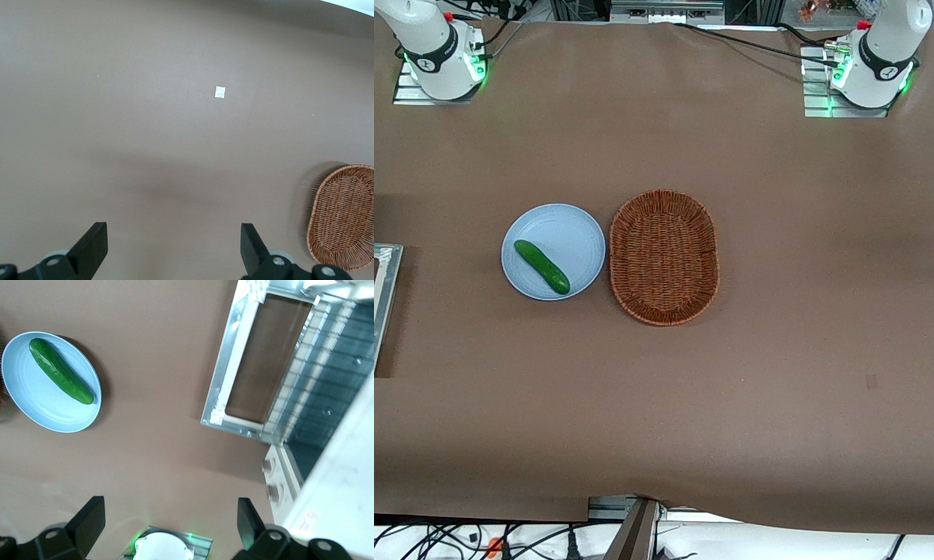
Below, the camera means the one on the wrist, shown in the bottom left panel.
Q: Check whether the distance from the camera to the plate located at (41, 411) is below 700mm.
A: yes
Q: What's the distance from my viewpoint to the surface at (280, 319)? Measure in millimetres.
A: 399mm
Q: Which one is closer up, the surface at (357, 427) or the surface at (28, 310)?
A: the surface at (357, 427)
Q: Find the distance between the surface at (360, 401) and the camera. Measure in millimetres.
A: 239mm
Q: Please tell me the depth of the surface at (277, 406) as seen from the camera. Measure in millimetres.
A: 428mm
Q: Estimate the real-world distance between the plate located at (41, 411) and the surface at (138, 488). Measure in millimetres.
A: 314mm
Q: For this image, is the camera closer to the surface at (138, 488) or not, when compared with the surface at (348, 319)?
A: no
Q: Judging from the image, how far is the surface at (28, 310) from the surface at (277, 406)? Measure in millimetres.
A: 524mm
